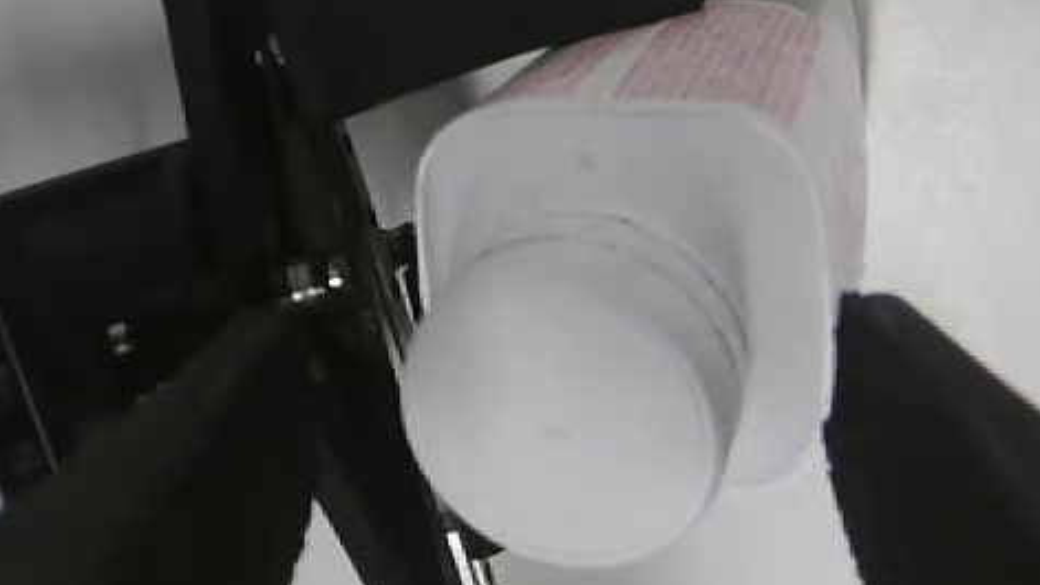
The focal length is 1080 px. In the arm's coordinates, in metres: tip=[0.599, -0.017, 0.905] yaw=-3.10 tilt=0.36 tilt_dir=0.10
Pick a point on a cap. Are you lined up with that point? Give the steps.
Cap: pixel (570, 424)
Where the gripper would land: (575, 378)
Offset right in the picture ~ 0.002 m
Offset up in the picture ~ 0.000 m
Picture right, in the arm's axes = (cos(yaw), sin(yaw)) = (cos(-3.10), sin(-3.10)) = (-0.999, -0.042)
Picture up, in the arm's axes = (-sin(yaw), cos(yaw)) = (0.042, -0.999)
Move = offset right * picture right + offset up * picture up = 0.002 * (-0.999, -0.042) + 0.000 * (0.042, -0.999) = (-0.002, 0.000) m
Goal = tip + move = (0.599, -0.017) + (-0.002, 0.000) = (0.597, -0.017) m
Length of the move = sqrt((-0.002)**2 + 0.000**2) = 0.002 m
Lined up (within 0.02 m)? 0.002 < 0.02, so yes
